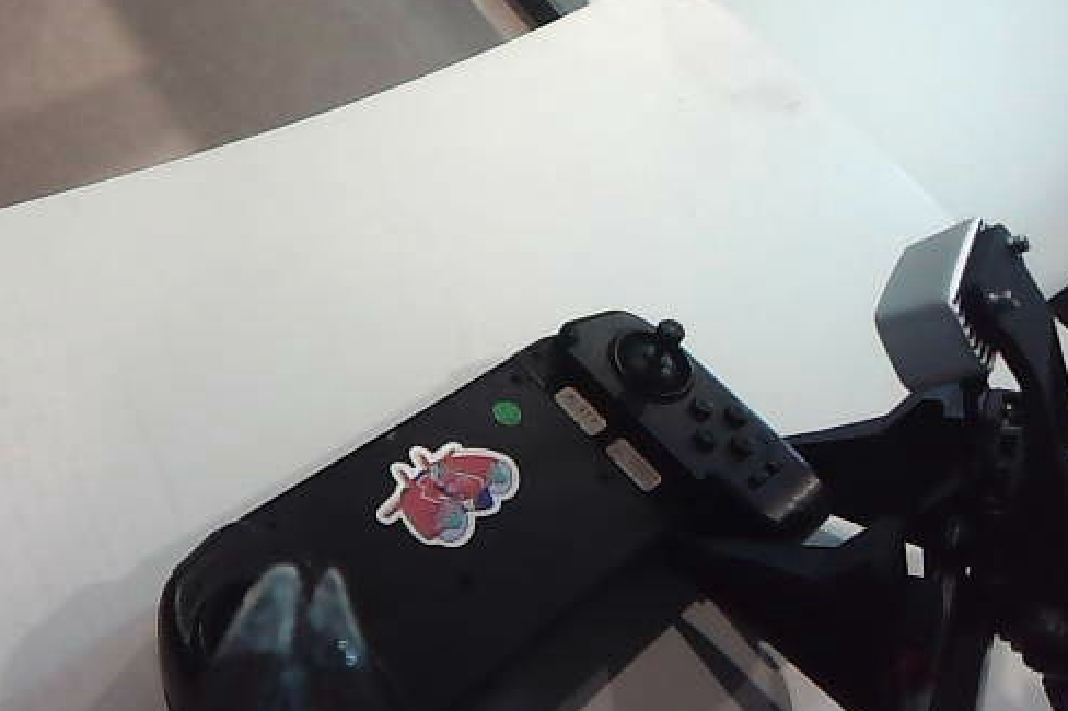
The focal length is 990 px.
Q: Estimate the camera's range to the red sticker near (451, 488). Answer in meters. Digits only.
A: 0.322
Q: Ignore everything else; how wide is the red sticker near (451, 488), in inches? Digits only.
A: 1.4
